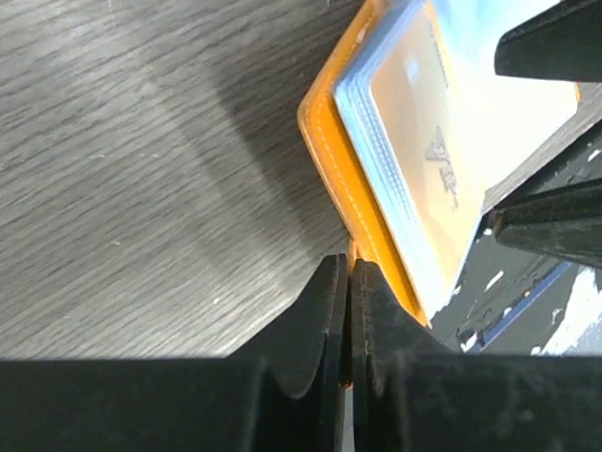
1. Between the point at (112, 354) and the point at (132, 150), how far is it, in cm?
6.1 cm.
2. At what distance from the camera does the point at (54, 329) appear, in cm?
16.1 cm.
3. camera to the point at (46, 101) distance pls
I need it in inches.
5.5 in.
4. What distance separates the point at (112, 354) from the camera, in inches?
6.8 in.
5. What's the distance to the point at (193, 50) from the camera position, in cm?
15.5 cm.
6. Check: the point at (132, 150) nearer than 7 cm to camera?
No.
